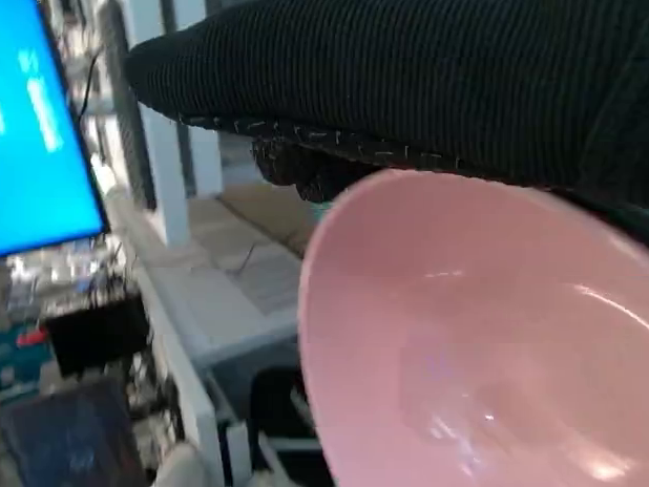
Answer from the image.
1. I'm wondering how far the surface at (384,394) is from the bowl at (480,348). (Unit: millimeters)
about 40 mm
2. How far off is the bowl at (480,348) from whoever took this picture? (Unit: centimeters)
about 15.3 cm
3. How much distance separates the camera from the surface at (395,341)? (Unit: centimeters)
about 16.1 cm
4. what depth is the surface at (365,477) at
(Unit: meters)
about 0.159 m
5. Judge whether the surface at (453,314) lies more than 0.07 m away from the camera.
yes
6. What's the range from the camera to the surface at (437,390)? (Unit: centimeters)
about 16.2 cm
